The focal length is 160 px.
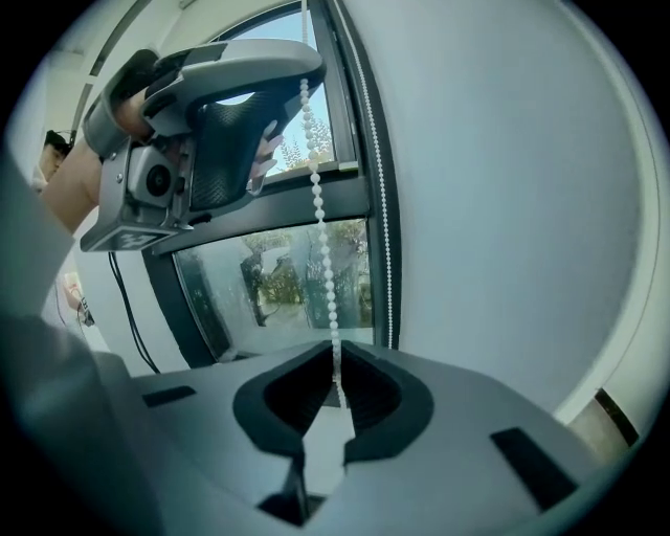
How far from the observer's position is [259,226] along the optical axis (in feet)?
0.967

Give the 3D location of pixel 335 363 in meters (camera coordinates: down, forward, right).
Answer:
(0.065, 0.095, -0.001)

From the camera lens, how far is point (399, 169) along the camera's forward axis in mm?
195

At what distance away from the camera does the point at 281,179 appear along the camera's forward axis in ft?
0.829

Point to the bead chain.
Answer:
(319, 221)

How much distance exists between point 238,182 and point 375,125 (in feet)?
0.683

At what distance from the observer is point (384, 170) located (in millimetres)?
195

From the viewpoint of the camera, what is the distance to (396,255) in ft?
0.746

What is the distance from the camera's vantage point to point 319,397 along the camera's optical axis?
84mm

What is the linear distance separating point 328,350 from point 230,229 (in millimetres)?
334

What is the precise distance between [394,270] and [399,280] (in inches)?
0.71

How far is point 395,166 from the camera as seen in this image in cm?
19.6

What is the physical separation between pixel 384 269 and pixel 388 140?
0.625 feet

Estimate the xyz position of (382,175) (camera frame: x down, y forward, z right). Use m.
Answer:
(-0.125, 0.197, 0.063)

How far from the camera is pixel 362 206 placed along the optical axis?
0.868 ft
